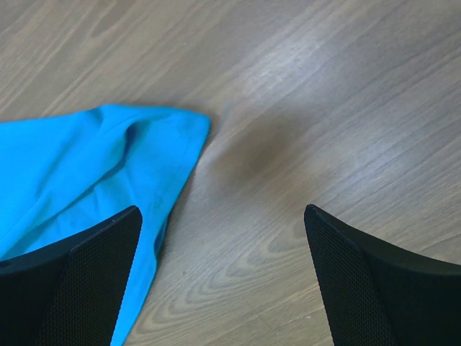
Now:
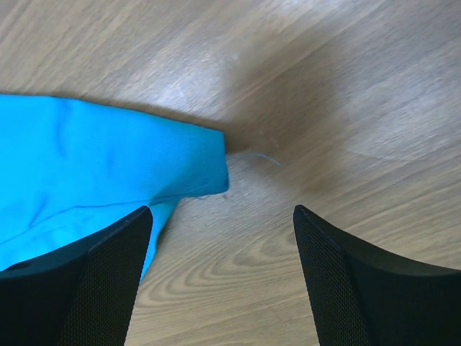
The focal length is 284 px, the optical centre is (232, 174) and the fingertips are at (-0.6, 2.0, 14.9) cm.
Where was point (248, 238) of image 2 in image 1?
[238, 250]
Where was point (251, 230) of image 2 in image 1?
[239, 242]
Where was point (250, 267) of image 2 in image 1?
[240, 278]
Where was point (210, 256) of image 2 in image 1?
[207, 271]
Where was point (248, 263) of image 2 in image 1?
[238, 274]
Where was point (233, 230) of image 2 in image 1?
[225, 244]
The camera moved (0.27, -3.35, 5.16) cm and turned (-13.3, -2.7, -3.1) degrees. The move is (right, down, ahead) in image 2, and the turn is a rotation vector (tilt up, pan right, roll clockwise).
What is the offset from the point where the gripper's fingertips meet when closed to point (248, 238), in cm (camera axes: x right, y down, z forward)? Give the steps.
Match in image 1: (238, 250)
Lens distortion: small
With the camera's turn undone = (238, 250) rotated by (13.3, 2.7, 3.1) degrees = (249, 183)
Disparity in y = 183 - 238 = -55 px
Pixels from centre = 183 - 174 = 9 px
Depth = (focal length * move down - pixels from centre * move ahead) / disparity = (284 * (-3.35) - 9 * 5.16) / (-55) = (-951.4 - 46.44) / (-55) = -997.84 / (-55) = 18.1 cm
Right of the camera = (x - centre x) * depth / focal length = (248 - 232) * 18.1 / 284 = 1.0 cm
Down from the camera = (y - centre y) * depth / focal length = (238 - 174) * 18.1 / 284 = 4.1 cm
Offset = (right, down, depth) - fingertips = (1.0, 4.1, 18.1) - (-0.6, 2.0, 14.9) = (1.6, 2.1, 3.2) cm
Is that point where the fingertips would close? no
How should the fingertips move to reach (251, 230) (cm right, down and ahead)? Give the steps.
Match in image 1: (239, 242)
Lens distortion: small
With the camera's turn undone = (239, 242) rotated by (13.3, 2.7, 3.1) degrees = (250, 176)
Disparity in y = 176 - 230 = -54 px
Pixels from centre = 176 - 174 = 2 px
Depth = (focal length * move down - pixels from centre * move ahead) / disparity = (284 * (-3.35) - 2 * 5.16) / (-54) = (-951.4 - 10.32) / (-54) = -961.72 / (-54) = 17.8 cm
Right of the camera = (x - centre x) * depth / focal length = (251 - 232) * 17.8 / 284 = 1.2 cm
Down from the camera = (y - centre y) * depth / focal length = (230 - 174) * 17.8 / 284 = 3.5 cm
Offset = (right, down, depth) - fingertips = (1.2, 3.5, 17.8) - (-0.6, 2.0, 14.9) = (1.8, 1.5, 2.9) cm
Is that point where the fingertips would close? no
